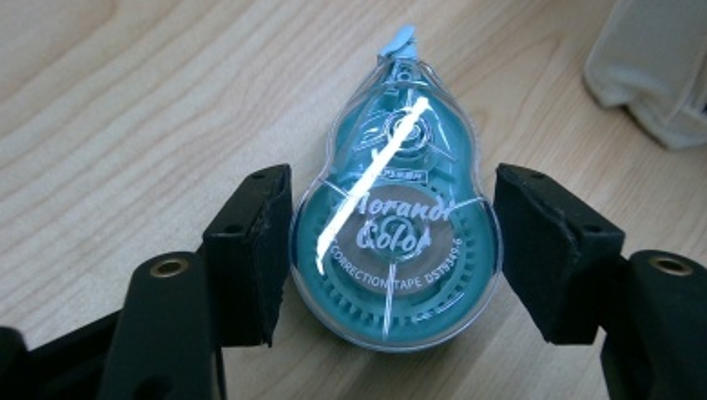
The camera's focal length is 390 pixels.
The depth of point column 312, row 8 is 15 cm.
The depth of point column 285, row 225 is 9 cm.
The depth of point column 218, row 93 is 13 cm.
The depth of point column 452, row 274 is 8 cm.
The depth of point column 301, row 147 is 13 cm.
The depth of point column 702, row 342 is 5 cm.
